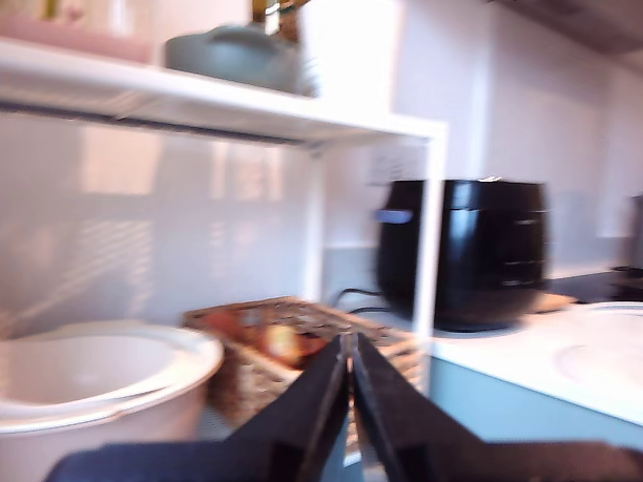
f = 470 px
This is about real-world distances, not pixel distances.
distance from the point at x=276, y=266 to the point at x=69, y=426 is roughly 46.1 cm
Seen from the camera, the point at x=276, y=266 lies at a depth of 77.9 cm.
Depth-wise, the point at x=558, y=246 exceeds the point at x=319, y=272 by 51.6 cm.
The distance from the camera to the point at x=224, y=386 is 56.1 cm.
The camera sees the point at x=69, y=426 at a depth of 33.8 cm.
